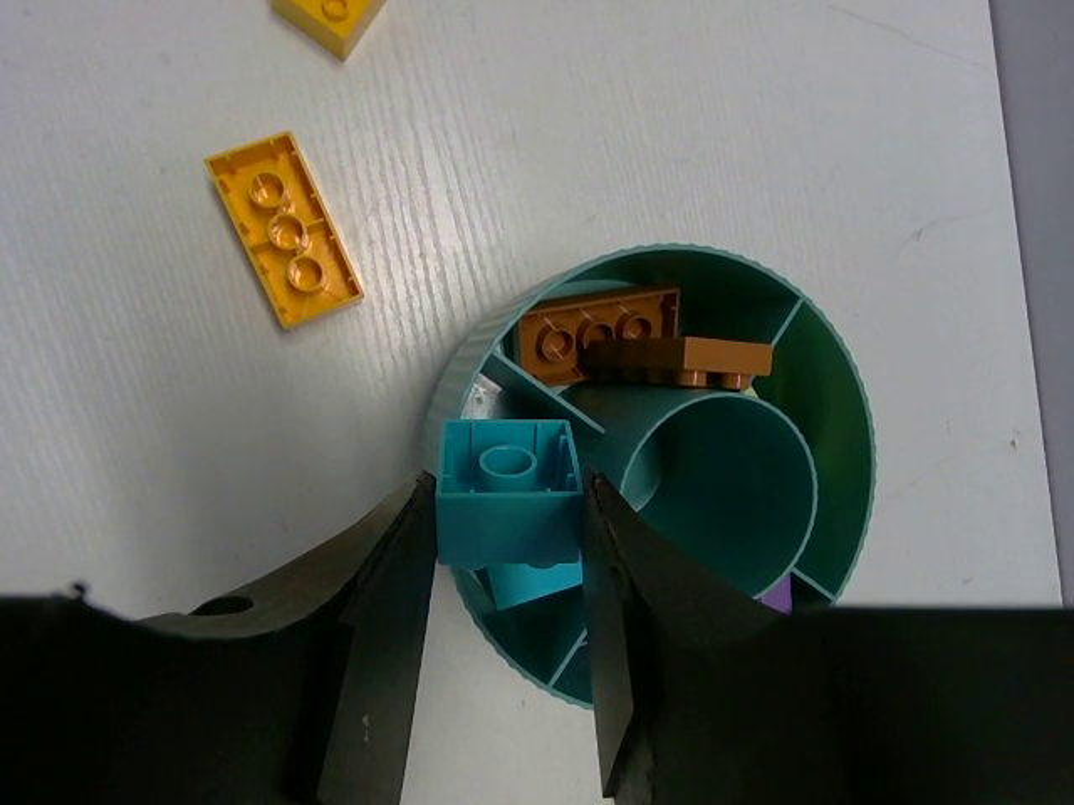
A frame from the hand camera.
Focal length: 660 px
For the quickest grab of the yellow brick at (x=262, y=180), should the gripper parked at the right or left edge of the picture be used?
left
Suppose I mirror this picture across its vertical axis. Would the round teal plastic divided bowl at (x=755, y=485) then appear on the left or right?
left
